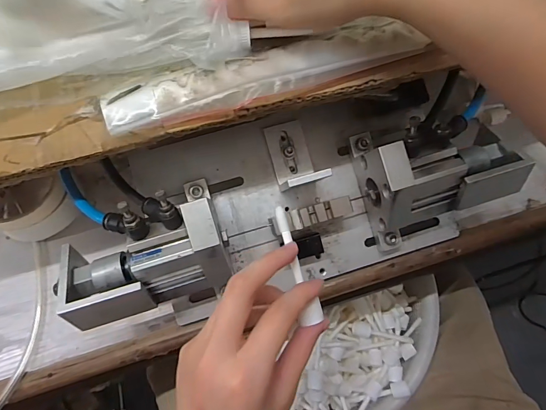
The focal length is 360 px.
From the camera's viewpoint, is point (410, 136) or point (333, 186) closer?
point (410, 136)

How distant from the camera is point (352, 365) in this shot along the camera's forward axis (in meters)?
0.483

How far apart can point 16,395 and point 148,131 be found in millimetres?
270

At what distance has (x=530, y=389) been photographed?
103.4cm

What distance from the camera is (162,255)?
0.864ft

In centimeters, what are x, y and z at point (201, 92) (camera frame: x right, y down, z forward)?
(-4.7, -7.4, 23.7)

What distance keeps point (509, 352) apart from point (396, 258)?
1.001m

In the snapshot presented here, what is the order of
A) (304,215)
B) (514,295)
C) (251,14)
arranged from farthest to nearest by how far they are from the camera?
(514,295) → (304,215) → (251,14)

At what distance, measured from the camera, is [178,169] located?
33.5 cm

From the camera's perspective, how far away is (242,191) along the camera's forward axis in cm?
33.4

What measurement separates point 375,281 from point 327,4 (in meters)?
0.250

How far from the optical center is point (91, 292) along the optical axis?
28.0cm

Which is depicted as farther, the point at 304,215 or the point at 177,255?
the point at 304,215

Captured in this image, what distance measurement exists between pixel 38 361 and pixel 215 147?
0.255 m

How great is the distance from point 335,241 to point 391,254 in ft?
0.185

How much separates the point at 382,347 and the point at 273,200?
0.290 metres

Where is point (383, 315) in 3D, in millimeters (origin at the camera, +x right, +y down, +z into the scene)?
(153, 153, 501)

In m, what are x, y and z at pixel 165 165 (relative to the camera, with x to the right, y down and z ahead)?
(-0.100, -0.037, 0.335)

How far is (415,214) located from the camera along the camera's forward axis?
309 millimetres

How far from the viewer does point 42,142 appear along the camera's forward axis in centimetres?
24.4

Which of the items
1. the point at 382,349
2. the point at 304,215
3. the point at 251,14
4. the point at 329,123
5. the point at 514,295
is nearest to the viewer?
the point at 251,14

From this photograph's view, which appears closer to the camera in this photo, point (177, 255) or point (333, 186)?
point (177, 255)

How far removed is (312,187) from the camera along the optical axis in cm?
34.1
